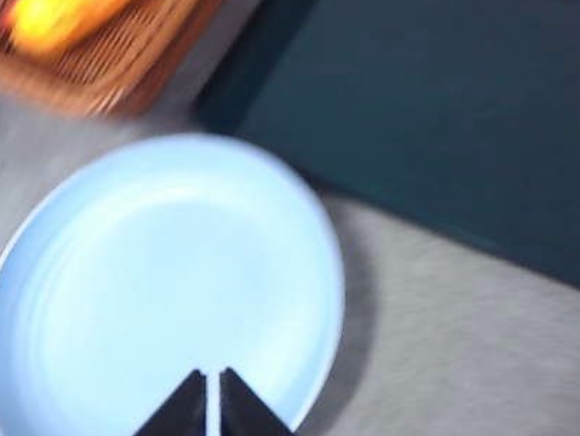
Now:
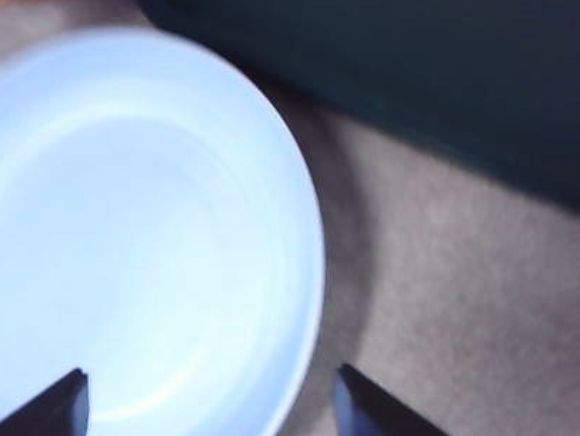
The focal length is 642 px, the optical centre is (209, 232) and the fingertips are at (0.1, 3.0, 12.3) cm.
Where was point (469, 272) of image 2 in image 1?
[445, 306]
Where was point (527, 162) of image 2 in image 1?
[482, 230]
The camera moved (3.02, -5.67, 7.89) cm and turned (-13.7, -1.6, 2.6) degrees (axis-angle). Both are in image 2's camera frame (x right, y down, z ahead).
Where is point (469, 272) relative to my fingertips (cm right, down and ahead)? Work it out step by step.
In image 1: (445, 306)
Lens distortion: small
Corrected for the turn = (445, 306) rotated by (13.7, 1.6, -2.6) degrees = (466, 140)
Disparity in y = 140 - 272 = -132 px
Pixels from centre = 140 - 232 = -92 px
Depth = (focal length * move down - pixels from centre * move ahead) / disparity = (642 * (-5.67) - (-92) * 7.89) / (-132) = (-3640.14 - (-725.88)) / (-132) = -2914.26 / (-132) = 22.1 cm
Right of the camera = (x - centre x) * depth / focal length = (469 - 209) * 22.1 / 642 = 9.0 cm
Down from the camera = (y - centre y) * depth / focal length = (272 - 232) * 22.1 / 642 = 1.4 cm
Offset = (right, down, depth) - fingertips = (9.0, 1.4, 22.1) - (0.1, 3.0, 12.3) = (8.9, -1.6, 9.8) cm
Between the fingers? no
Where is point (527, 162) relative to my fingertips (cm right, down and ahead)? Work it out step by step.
In image 1: (482, 230)
Lens distortion: small
Corrected for the turn = (482, 230) rotated by (13.7, 1.6, -2.6) degrees = (509, 59)
Disparity in y = 59 - 162 = -103 px
Pixels from centre = 59 - 232 = -173 px
Depth = (focal length * move down - pixels from centre * move ahead) / disparity = (642 * (-5.67) - (-173) * 7.89) / (-103) = (-3640.14 - (-1364.97)) / (-103) = -2275.17 / (-103) = 22.1 cm
Right of the camera = (x - centre x) * depth / focal length = (527 - 209) * 22.1 / 642 = 10.9 cm
Down from the camera = (y - centre y) * depth / focal length = (162 - 232) * 22.1 / 642 = -2.4 cm
Offset = (right, down, depth) - fingertips = (10.9, -2.4, 22.1) - (0.1, 3.0, 12.3) = (10.8, -5.4, 9.8) cm
Between the fingers? no
